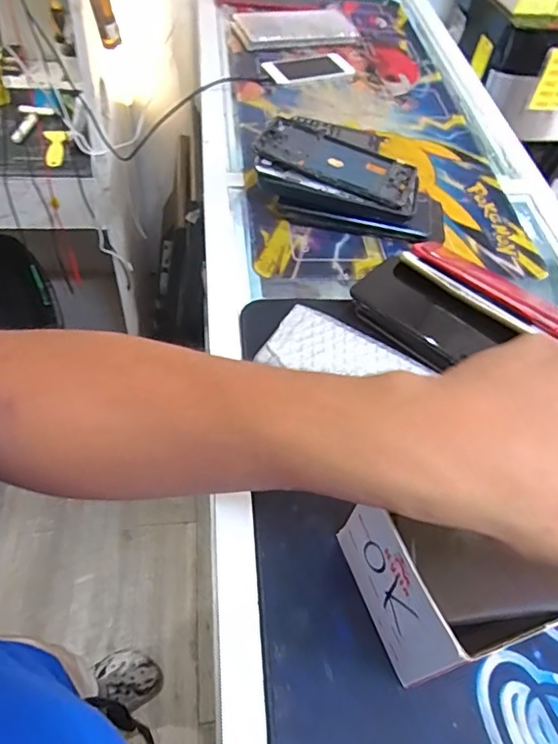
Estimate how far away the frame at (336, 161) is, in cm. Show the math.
Endpoints: (260, 134), (415, 201)
Actual size ≈ 16.9 cm
Apparent size = √((415 - 260)² + (201 - 134)²) = 169 px
Focal length ≈ 530 px
Depth = focal length × actual size / apparent size = 530 × 16.9 / 169 = 53.0 cm
